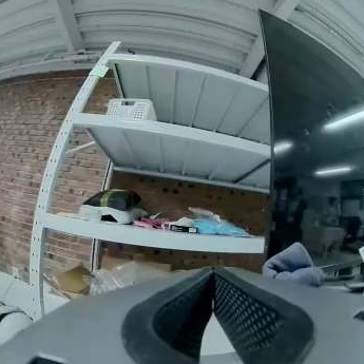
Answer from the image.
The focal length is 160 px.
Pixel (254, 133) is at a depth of 1.24 metres.
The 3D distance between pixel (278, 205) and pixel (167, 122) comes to 1.26 metres.
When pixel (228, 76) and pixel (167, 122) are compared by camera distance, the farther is pixel (167, 122).
